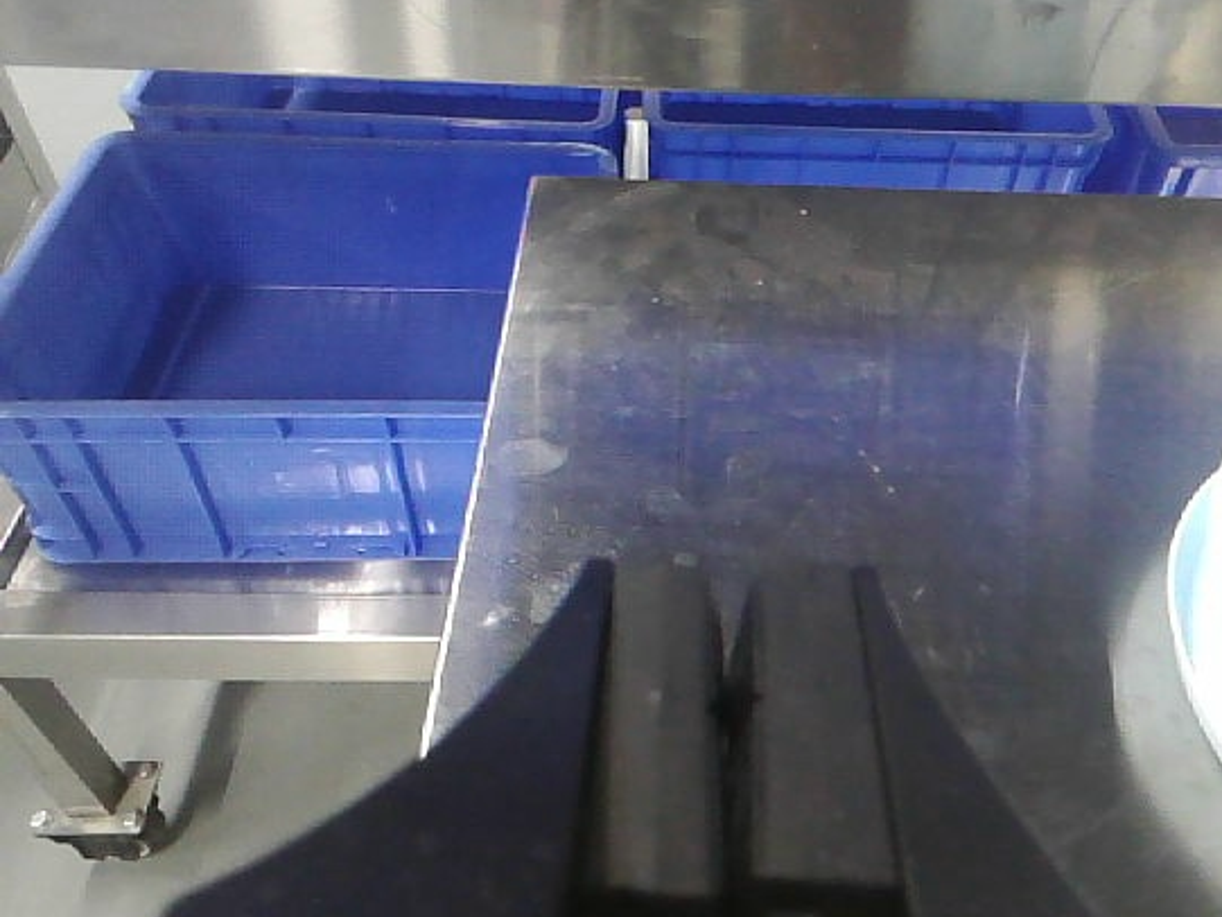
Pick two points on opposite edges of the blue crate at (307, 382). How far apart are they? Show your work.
Physical span ≈ 34.2 cm
Edges: (307, 141), (307, 559)
Apparent span = 559 − 141 = 418 px
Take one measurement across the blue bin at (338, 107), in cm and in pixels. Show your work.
Physical span ≈ 41.3 cm
Edges: (123, 97), (619, 121)
Apparent span = √((619 − 123)² + (121 − 97)²) = 497 px
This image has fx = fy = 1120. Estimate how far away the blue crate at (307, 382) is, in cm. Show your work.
Distance from the camera = focal length × physical span ÷ apparent span = 1120 × 34.2 ÷ 418 = 91.6 cm
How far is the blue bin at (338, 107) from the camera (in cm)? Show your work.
Distance from the camera = focal length × physical span ÷ apparent span = 1120 × 41.3 ÷ 497 = 93.1 cm
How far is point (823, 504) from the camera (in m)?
0.369
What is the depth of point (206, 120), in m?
0.935
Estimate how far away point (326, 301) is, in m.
1.001
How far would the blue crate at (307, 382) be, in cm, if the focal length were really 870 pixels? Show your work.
Distance from the camera = focal length × physical span ÷ apparent span = 870 × 34.2 ÷ 418 = 71.2 cm
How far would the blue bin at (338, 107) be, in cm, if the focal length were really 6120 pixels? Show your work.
Distance from the camera = focal length × physical span ÷ apparent span = 6120 × 41.3 ÷ 497 = 508.6 cm
